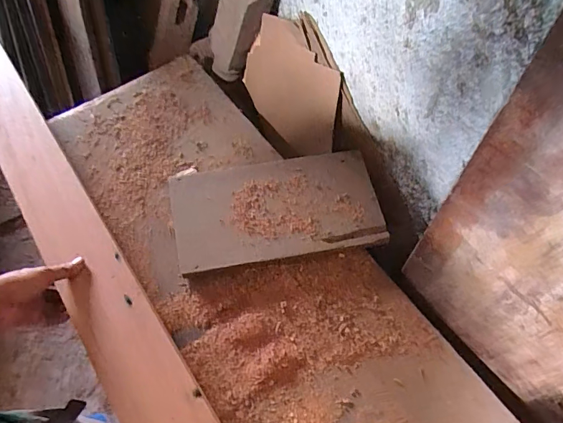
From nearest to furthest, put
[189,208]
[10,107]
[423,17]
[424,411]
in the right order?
[423,17], [424,411], [189,208], [10,107]

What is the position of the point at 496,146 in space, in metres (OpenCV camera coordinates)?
(0.216, -0.065, 0.428)

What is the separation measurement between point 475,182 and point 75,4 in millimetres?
995

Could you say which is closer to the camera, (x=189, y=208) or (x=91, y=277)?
(x=91, y=277)

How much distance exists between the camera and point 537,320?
0.528m

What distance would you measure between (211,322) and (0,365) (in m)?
1.232

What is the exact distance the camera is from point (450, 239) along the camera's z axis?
57.1 centimetres

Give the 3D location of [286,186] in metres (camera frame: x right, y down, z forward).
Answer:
(0.010, -0.046, 0.775)

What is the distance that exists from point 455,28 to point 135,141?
622mm

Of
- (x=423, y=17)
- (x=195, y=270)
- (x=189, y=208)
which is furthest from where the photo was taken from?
(x=189, y=208)

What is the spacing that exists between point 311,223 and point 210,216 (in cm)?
18.1

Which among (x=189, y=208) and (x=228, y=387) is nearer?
(x=228, y=387)

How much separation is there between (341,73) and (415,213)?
0.944ft

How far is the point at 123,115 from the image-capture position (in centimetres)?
88.2

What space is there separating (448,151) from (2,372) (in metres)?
1.602

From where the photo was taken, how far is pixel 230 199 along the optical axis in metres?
0.760

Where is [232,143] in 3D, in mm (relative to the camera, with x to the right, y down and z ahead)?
(-98, -137, 849)

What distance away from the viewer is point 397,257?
847 mm

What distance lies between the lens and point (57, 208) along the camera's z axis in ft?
2.431

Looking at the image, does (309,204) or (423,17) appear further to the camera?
(309,204)

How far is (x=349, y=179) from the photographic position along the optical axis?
30.67 inches

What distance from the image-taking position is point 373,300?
2.272 ft

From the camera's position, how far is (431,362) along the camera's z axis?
64.9 cm
